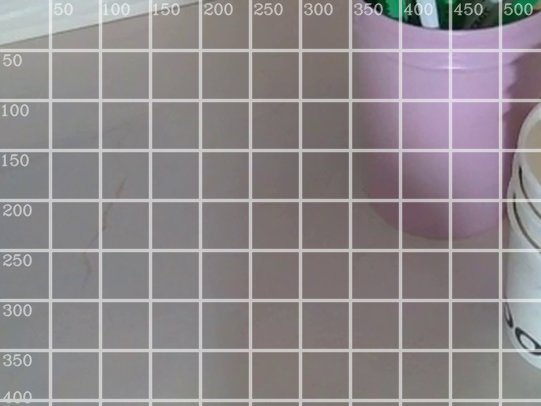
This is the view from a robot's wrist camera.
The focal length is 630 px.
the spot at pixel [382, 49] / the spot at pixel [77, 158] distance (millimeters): 285
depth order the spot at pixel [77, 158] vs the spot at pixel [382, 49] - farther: spot at pixel [77, 158]
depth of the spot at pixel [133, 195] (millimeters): 474
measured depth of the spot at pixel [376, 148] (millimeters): 384
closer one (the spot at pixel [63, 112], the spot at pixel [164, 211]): spot at pixel [164, 211]
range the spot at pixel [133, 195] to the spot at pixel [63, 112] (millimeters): 129
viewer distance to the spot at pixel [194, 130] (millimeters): 510
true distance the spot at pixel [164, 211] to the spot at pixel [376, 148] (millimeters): 165
